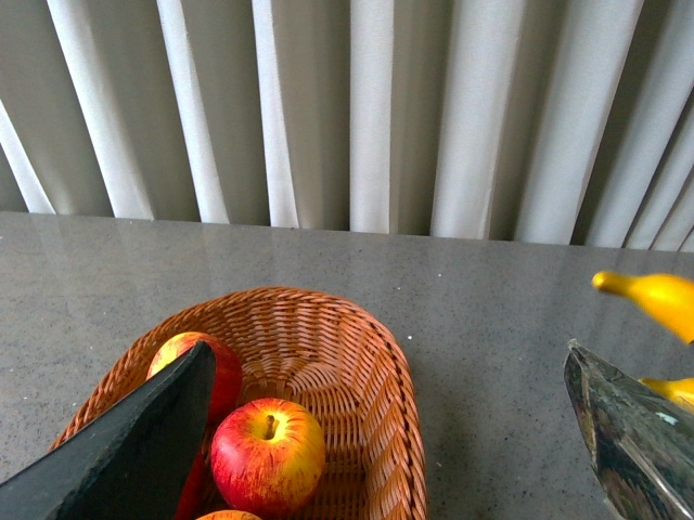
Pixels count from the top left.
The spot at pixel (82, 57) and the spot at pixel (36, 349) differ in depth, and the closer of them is the spot at pixel (36, 349).
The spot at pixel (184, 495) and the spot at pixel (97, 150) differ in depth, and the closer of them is the spot at pixel (184, 495).
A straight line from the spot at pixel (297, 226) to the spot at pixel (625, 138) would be 0.486 metres long.
